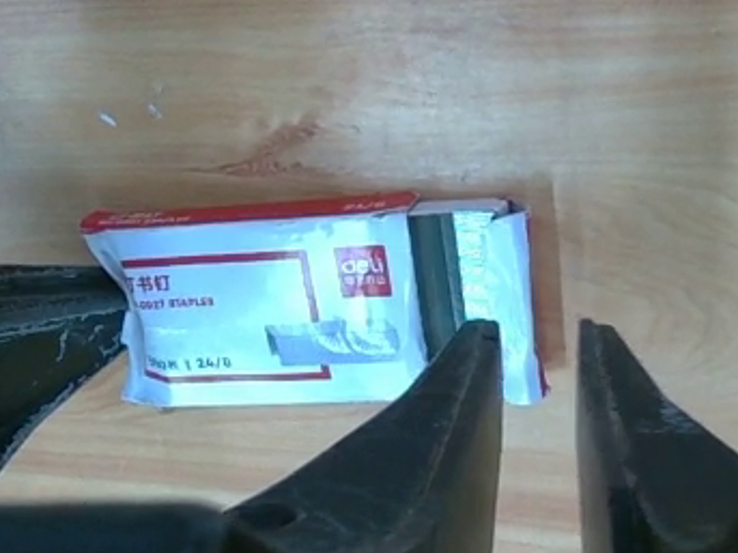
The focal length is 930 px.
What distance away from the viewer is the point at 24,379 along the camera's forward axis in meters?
0.182

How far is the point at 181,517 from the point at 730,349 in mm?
150

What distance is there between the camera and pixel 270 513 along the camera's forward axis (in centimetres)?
7.7

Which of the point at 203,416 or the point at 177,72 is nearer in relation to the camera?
the point at 177,72

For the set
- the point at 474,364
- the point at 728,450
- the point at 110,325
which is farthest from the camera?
the point at 110,325

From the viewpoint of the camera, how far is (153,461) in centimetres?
22.5

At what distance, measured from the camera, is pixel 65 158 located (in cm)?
20.1

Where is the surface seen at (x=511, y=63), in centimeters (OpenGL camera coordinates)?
(2.5, 3.8, -16.1)

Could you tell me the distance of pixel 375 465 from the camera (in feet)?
0.295

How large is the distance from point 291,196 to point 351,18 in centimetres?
3.8

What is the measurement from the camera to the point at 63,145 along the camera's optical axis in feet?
0.657

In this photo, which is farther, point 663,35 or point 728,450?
point 663,35

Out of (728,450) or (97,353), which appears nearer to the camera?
(728,450)

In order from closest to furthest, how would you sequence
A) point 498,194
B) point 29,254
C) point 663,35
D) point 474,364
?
point 474,364
point 663,35
point 498,194
point 29,254

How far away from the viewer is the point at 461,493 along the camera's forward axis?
86 millimetres

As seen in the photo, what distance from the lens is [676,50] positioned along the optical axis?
0.150 metres

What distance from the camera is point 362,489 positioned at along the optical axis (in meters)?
0.084

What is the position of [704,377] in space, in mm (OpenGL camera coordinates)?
(65, -20, -170)

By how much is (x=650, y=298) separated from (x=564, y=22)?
5.3 centimetres

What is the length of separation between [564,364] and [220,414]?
3.10 inches

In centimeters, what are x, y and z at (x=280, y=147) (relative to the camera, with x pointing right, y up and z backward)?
(-1.6, 2.5, -18.3)

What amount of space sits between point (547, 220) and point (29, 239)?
113 millimetres

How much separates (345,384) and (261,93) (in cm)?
5.8
